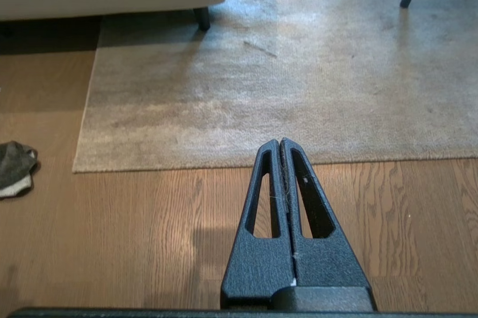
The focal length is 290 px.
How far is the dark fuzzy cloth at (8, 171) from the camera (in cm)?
76.1
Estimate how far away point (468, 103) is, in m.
0.76
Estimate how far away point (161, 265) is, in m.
0.67
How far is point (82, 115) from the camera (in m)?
0.81
